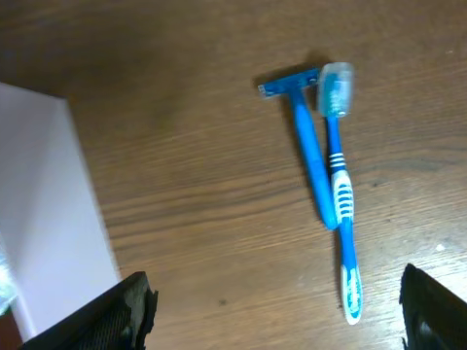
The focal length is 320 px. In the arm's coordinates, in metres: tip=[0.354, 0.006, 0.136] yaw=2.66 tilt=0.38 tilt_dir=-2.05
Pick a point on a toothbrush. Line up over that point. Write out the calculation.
Toothbrush: at (336, 76)
Going straight down, the gripper lands at: (263, 212)
Gap right in the image ≈ 0.049 m
Gap up in the image ≈ 0.097 m
Image right, in the arm's axes = (cos(yaw), sin(yaw)) = (cos(2.66), sin(2.66)) = (-0.886, 0.463)
Image up, in the arm's axes = (-sin(yaw), cos(yaw)) = (-0.463, -0.886)
Move = gap right × image right + gap up × image up = 0.049 × (-0.886, 0.463) + 0.097 × (-0.463, -0.886) = (-0.088, -0.063) m
Target = tip + move = (0.354, 0.006) + (-0.088, -0.063) = (0.266, -0.057) m
Length of the move = √((-0.088)² + (-0.063)²) = 0.108 m
Lined up before the move (within 0.02 m)? 0.108 ≥ 0.02, so no
